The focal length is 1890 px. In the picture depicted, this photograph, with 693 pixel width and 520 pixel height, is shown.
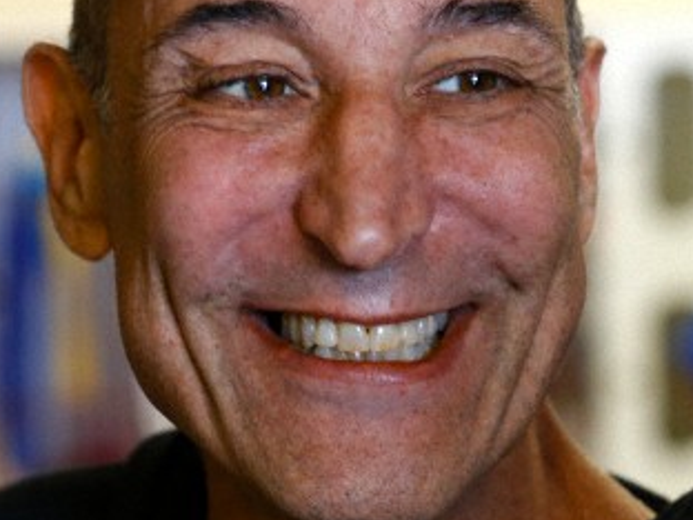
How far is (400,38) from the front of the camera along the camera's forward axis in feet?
3.28

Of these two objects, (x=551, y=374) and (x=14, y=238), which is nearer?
(x=551, y=374)

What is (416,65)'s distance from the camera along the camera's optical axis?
101 cm

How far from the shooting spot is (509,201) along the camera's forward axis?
3.36ft

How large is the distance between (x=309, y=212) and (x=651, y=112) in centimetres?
244

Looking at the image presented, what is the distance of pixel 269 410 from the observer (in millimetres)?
1044

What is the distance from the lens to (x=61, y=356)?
3.27 metres

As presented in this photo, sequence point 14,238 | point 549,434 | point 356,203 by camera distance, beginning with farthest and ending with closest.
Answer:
point 14,238
point 549,434
point 356,203

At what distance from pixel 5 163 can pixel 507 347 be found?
2.34 meters

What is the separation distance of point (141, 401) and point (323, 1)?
2.31m

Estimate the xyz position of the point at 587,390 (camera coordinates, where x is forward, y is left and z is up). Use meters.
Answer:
(3.39, -0.43, -0.23)

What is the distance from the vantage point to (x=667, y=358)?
337 centimetres

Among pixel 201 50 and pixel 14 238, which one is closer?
pixel 201 50

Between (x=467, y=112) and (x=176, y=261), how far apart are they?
0.18m

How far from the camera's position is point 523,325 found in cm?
105

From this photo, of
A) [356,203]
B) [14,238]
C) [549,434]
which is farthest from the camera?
[14,238]

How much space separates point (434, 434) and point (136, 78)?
268 mm

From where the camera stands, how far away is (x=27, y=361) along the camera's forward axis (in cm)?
326

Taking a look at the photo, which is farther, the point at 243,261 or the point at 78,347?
the point at 78,347

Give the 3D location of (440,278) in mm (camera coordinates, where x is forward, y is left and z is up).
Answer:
(1026, -51, -10)

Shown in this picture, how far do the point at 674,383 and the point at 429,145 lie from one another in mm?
2447

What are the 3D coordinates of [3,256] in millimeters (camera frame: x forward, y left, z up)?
(3248, 587, 6)

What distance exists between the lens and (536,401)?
107cm
